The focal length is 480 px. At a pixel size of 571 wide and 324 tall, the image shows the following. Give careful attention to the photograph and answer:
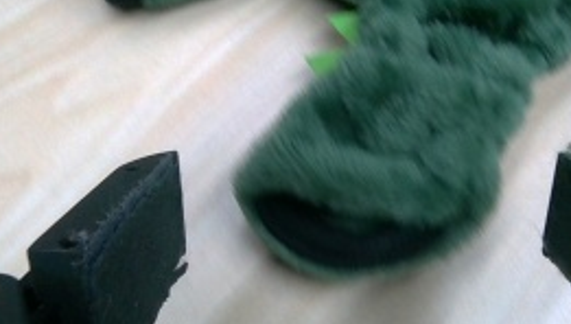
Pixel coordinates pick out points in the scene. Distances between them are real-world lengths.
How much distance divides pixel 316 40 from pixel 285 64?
0.051 ft

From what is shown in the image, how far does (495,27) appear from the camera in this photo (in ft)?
0.473

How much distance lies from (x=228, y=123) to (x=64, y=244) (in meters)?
0.095

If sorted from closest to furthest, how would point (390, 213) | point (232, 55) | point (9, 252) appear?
point (390, 213) < point (9, 252) < point (232, 55)

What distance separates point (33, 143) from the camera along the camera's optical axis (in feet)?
0.497

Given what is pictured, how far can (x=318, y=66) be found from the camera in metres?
0.162

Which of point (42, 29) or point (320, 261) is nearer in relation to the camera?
point (320, 261)

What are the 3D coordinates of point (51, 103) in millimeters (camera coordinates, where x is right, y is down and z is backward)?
(-75, -19, -158)

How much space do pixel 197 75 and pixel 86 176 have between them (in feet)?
0.156

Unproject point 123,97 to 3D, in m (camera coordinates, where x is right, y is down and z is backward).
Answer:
(-0.052, -0.021, -0.159)

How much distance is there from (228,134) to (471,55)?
78 millimetres

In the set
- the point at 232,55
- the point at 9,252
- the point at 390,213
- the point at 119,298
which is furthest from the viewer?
the point at 232,55

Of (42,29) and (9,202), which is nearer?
(9,202)

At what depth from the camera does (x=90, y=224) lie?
66 mm

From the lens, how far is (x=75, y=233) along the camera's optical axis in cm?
6.4

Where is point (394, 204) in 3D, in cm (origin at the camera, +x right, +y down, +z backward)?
(2.7, 1.0, -11.4)

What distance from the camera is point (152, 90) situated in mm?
160

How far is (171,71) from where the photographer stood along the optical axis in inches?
6.44

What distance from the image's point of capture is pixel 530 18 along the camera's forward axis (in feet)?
0.472

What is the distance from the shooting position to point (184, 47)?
0.169 meters

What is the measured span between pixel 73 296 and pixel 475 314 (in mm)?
105

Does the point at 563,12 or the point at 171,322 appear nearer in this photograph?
the point at 171,322
